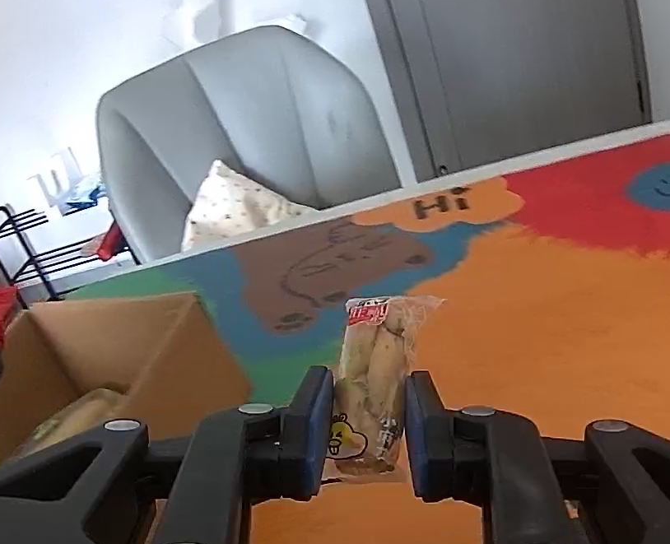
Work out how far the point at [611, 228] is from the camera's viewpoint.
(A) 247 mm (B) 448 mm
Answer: B
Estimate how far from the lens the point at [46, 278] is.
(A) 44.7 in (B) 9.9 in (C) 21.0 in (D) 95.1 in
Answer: D
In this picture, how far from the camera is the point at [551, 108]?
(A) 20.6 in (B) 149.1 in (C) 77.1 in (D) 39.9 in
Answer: C
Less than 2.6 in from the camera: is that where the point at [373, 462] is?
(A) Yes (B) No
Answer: B
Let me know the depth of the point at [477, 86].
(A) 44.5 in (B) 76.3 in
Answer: B
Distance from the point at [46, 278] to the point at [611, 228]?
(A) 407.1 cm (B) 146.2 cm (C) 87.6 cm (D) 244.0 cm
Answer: D
